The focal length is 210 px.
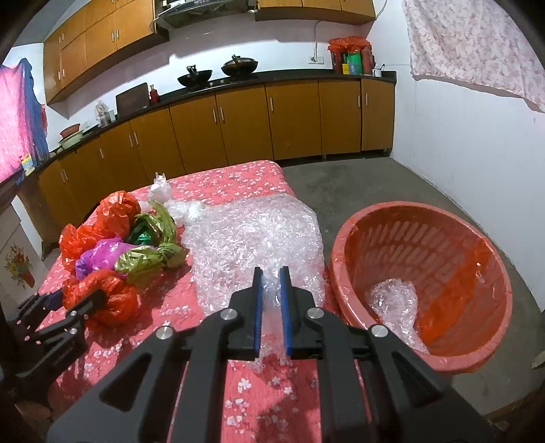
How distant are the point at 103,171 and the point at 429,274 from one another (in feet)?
7.626

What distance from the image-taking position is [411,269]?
1.123 ft

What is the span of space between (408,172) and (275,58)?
1.663 meters

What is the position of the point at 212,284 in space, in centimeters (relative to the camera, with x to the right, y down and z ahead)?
(-4.3, 4.4, 14.4)

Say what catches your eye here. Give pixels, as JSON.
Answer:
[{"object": "clear wad", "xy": [395, 300]}, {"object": "red slotted basket", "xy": [477, 259]}]

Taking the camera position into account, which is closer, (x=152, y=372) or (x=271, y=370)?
(x=152, y=372)

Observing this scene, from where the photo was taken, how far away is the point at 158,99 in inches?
64.62

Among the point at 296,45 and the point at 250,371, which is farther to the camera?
the point at 296,45

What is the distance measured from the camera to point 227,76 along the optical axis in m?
1.618

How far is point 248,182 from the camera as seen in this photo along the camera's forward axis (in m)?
0.419

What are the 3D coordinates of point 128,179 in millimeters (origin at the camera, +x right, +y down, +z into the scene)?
(-1321, -404, 1582)

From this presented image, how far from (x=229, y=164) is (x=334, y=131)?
92.7 cm

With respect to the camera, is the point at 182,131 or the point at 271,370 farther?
the point at 182,131

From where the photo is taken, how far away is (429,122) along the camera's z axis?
43.33 inches

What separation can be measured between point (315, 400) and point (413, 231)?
321 mm

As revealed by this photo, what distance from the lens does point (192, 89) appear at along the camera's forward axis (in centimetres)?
146.0

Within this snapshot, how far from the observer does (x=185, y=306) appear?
19.8 centimetres

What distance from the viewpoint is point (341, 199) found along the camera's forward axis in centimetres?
126.6
